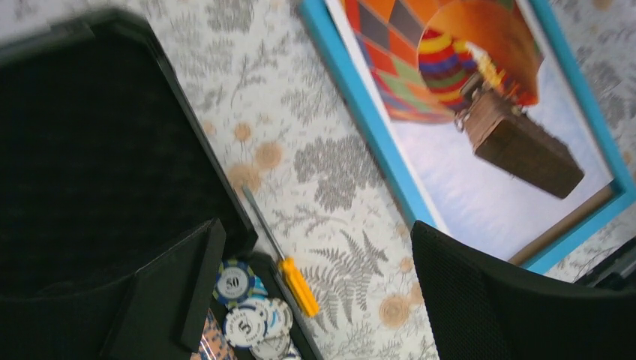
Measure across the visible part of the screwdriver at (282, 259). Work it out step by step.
Actual size ≈ 16.0 cm
Endpoints: (242, 188), (314, 315)
Apparent size = √((314 - 242)² + (315 - 188)²) = 146 px
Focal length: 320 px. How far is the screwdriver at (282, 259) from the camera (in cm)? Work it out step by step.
Distance from the camera = focal length × actual size / apparent size = 320 × 16.0 / 146 = 35.1 cm
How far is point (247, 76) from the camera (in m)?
0.364
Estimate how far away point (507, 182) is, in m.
0.431
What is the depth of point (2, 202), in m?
0.193
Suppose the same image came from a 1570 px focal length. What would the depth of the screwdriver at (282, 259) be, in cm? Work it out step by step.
Distance from the camera = focal length × actual size / apparent size = 1570 × 16.0 / 146 = 172.1 cm
